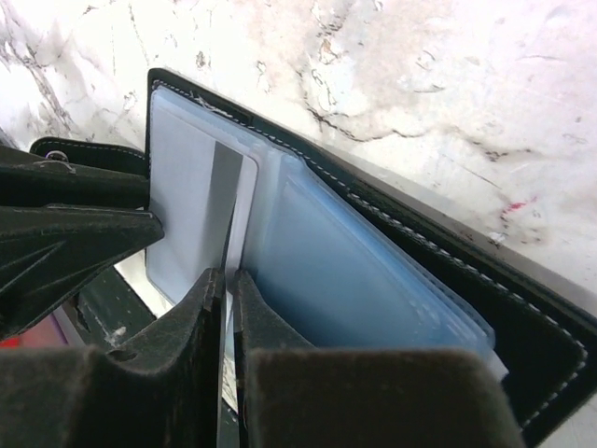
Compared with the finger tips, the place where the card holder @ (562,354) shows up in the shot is lower.
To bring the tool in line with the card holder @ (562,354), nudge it right.
